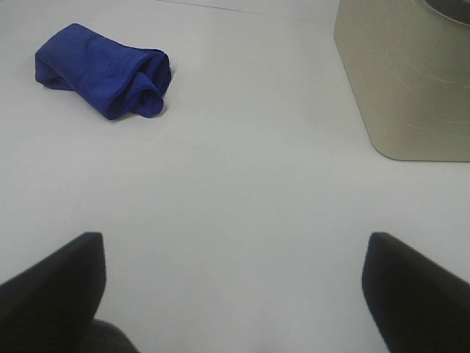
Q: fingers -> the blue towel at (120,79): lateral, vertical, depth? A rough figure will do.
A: Left by 6 in, up by 0 in, forward by 15 in.
